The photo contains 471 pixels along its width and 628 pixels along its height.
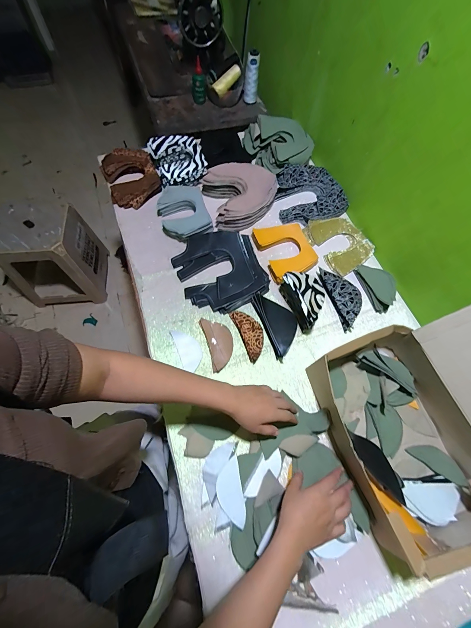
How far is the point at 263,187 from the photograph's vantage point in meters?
0.689

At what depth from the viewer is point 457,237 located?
53.3cm

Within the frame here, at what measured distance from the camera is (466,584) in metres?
0.423

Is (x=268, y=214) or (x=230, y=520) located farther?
(x=268, y=214)

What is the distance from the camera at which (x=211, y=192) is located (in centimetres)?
72.7

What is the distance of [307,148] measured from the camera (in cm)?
75.0

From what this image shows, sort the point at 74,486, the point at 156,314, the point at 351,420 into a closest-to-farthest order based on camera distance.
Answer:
the point at 74,486
the point at 351,420
the point at 156,314

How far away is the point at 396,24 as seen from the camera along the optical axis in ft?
1.600

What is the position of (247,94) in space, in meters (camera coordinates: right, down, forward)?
(0.039, -0.719, 0.879)

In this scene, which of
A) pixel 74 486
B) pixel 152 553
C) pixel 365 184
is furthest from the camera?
pixel 365 184

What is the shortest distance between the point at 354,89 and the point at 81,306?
1339mm

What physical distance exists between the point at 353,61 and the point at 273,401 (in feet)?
2.494

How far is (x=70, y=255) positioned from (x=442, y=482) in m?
1.362

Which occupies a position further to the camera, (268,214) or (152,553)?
(268,214)

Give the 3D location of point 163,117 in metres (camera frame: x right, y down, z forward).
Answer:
(-0.243, -0.669, 0.913)

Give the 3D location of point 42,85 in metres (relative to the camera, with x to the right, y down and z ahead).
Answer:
(-1.397, -1.658, 1.947)

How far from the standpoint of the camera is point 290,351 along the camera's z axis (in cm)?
57.9

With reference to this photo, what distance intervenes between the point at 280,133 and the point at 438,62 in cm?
39.4

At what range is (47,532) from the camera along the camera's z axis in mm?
182

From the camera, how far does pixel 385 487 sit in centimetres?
46.1

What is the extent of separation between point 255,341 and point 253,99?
839 mm

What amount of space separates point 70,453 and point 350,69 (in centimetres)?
88.1

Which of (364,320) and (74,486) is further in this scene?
(364,320)
